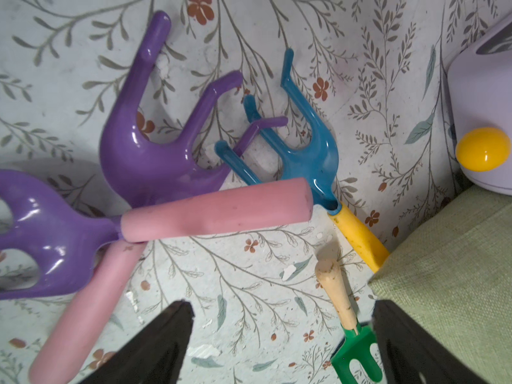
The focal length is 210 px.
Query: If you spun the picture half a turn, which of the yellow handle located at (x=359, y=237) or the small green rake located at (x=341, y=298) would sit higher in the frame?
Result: the small green rake
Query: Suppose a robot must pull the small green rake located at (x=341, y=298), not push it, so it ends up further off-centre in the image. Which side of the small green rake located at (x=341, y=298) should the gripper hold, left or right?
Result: right
